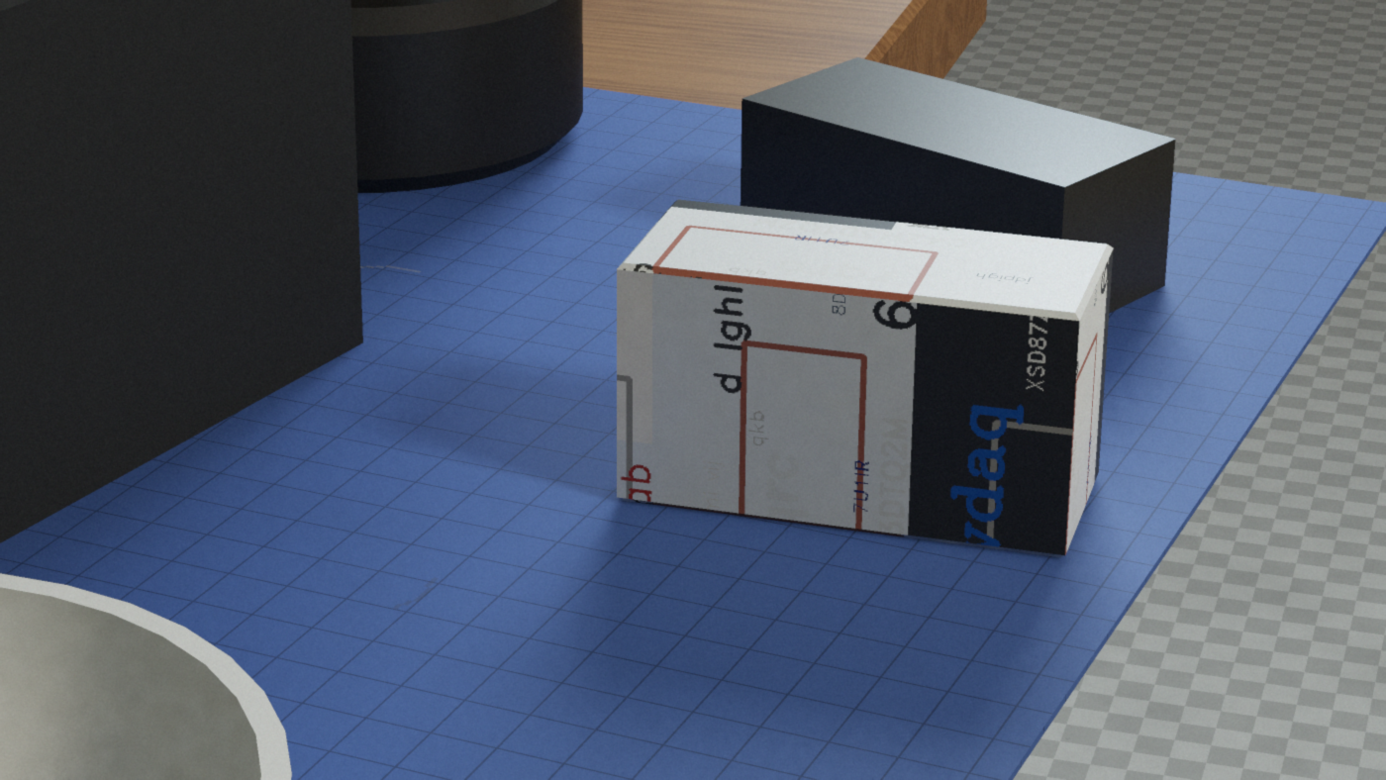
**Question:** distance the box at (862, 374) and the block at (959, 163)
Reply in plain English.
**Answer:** Straight line: 8.9 cm.

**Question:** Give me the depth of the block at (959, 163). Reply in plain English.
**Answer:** About 51.4 cm.

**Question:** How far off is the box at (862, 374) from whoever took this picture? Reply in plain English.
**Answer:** 43.5 cm, roughly.

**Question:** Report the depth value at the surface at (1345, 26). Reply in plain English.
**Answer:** It's roughly 327.6 cm from the lens.

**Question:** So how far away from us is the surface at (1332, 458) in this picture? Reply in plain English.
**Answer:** 227.6 cm, roughly.

